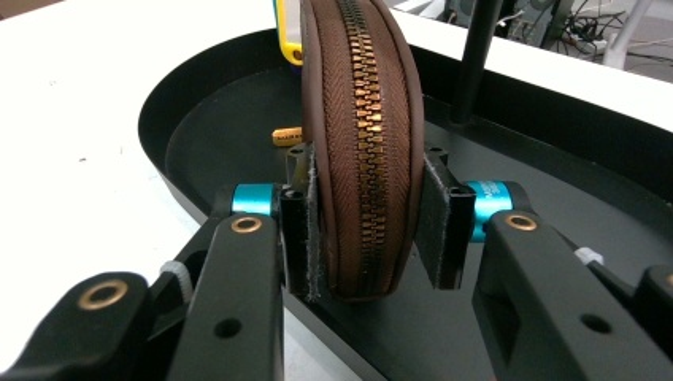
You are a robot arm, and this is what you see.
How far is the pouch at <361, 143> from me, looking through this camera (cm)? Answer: 8.1 cm
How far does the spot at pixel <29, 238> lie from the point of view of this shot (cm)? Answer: 16.6 cm
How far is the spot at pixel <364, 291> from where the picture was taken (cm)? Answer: 10.2 cm
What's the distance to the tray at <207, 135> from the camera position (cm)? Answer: 20.8 cm
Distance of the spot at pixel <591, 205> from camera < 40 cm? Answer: yes
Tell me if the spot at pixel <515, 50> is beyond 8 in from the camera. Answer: yes
